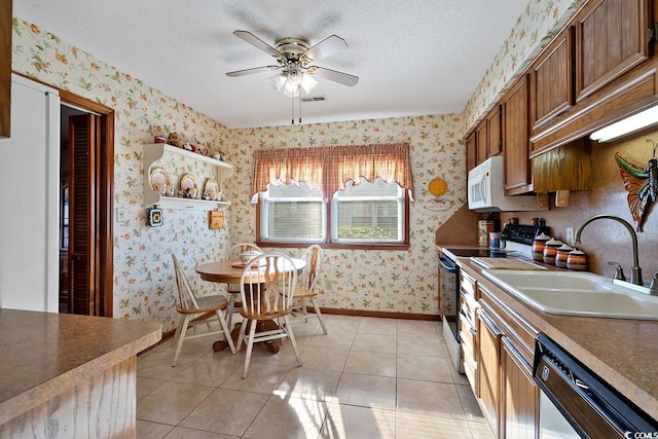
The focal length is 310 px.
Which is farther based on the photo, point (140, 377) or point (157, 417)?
point (140, 377)

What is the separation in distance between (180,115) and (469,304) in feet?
10.9

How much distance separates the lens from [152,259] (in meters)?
2.90

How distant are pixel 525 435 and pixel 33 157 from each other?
92.4 inches

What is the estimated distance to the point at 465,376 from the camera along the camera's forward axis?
7.64ft

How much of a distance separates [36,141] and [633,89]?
2313 millimetres

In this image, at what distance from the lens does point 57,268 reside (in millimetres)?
1477

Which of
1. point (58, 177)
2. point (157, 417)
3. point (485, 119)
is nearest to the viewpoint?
point (58, 177)

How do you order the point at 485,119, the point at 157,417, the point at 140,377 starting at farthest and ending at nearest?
the point at 485,119, the point at 140,377, the point at 157,417

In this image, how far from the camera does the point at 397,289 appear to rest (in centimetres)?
370

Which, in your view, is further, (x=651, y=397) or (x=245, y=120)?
(x=245, y=120)

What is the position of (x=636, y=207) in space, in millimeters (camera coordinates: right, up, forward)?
(1385, 55, 1373)

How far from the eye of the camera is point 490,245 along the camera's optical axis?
3049 mm

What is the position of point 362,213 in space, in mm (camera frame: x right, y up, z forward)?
(424, 78, 3869)

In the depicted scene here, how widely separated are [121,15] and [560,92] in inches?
98.8

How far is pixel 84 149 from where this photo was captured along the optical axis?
250 cm

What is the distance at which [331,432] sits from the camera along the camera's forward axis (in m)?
1.74

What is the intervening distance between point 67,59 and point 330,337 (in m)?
3.14

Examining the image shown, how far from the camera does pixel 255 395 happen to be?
2.09 m

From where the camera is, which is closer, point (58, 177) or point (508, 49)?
point (58, 177)

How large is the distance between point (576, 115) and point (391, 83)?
1.71 m

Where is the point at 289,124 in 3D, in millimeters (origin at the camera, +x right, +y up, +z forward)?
(-516, 1234, 3982)

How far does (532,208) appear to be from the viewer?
2.26 meters
